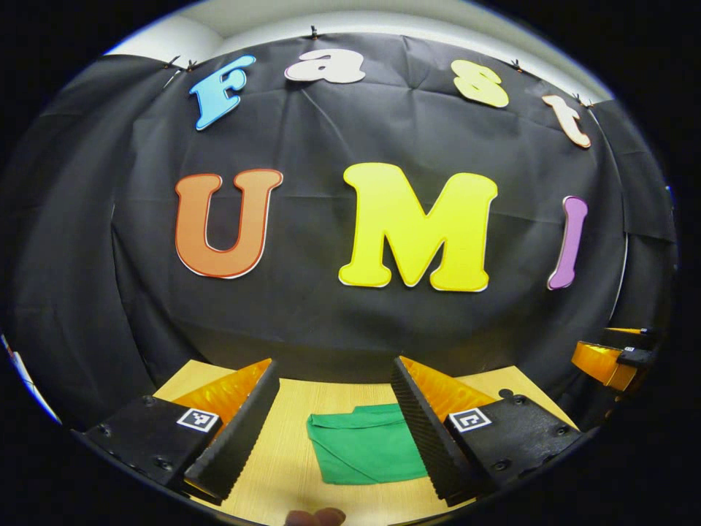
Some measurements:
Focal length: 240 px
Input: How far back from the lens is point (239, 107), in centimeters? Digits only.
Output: 49.6
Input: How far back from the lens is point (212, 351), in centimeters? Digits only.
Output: 54.6
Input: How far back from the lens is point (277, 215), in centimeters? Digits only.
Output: 50.9
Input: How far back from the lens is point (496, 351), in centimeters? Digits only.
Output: 55.1
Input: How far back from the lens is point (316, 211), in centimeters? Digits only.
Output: 50.9
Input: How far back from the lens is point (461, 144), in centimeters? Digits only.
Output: 49.7
